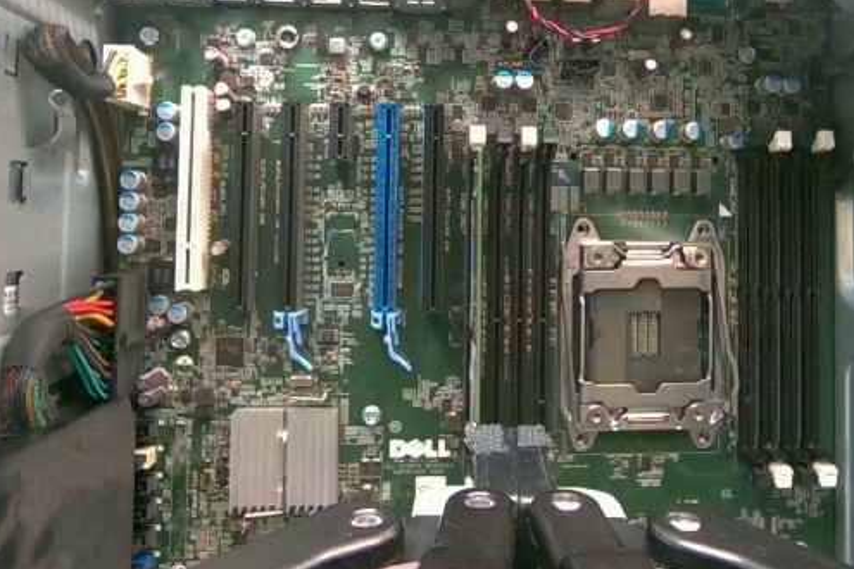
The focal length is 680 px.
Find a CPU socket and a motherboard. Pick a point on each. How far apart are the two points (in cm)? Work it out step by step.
CPU socket: pixel (646, 350), depth ~ 30.4 cm
Motherboard: pixel (432, 238), depth ~ 29.7 cm
Difference across the image ~ 10.8 cm
Depth difference = 30.4 - 29.7 = 0.7 cm
Total distance = sqrt(difference across the image**2 + depth difference**2) = sqrt(10.8**2 + 0.7**2) = 10.8 cm
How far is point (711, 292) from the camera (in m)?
0.30
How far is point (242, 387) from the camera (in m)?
0.29
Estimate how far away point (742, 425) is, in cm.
30.5
